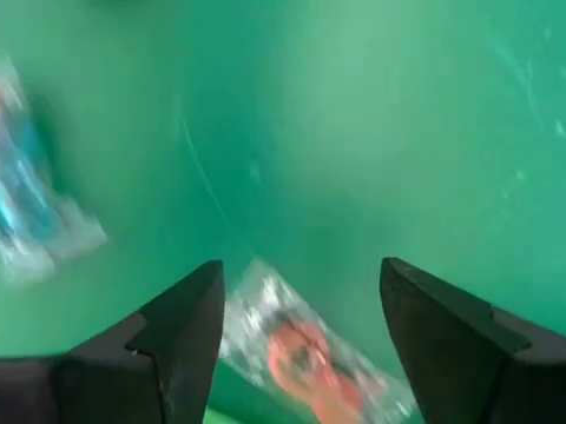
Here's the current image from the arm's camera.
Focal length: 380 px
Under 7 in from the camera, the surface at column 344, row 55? Yes
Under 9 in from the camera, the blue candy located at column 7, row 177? Yes
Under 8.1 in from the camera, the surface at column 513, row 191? Yes
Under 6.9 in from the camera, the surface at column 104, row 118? Yes
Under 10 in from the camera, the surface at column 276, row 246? Yes
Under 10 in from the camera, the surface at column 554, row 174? Yes
